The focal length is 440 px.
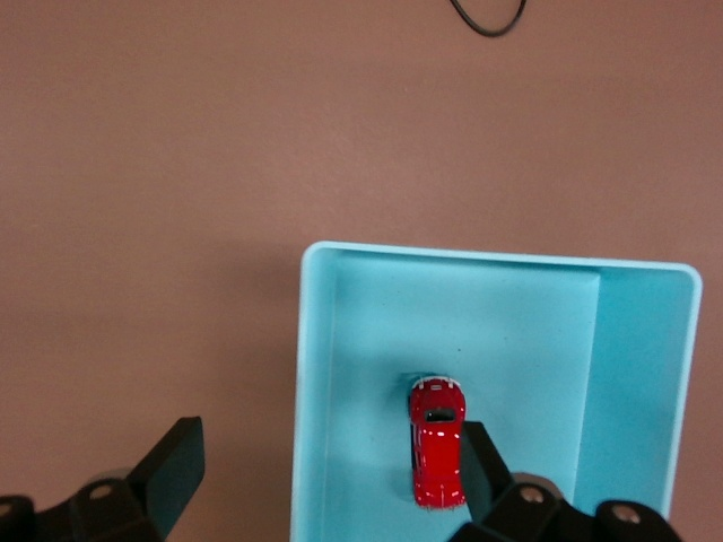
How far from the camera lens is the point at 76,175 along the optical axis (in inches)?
14.44

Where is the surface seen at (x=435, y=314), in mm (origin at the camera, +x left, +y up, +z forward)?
(-60, -35, 369)

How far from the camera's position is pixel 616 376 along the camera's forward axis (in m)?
0.334

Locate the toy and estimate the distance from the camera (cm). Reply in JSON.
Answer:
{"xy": [438, 455], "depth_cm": 33.8}

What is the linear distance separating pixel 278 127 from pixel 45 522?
311mm

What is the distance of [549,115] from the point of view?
34.9cm

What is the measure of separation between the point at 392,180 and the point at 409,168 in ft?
0.054

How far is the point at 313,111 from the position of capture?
0.355m

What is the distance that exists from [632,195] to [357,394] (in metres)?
0.282

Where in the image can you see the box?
[328, 340]

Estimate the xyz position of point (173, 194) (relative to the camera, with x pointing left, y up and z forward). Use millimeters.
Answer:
(160, 66, 366)

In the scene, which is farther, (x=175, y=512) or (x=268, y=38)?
(x=268, y=38)

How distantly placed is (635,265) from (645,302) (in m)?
0.060

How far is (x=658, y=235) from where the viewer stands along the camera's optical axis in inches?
14.02

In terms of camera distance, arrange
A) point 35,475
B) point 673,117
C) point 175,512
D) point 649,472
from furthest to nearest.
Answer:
point 35,475 → point 673,117 → point 649,472 → point 175,512

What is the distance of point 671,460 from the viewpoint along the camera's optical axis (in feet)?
0.901

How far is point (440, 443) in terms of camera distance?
1.106 ft

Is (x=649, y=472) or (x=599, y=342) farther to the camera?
(x=599, y=342)

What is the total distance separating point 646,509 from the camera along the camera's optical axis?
3.79 inches
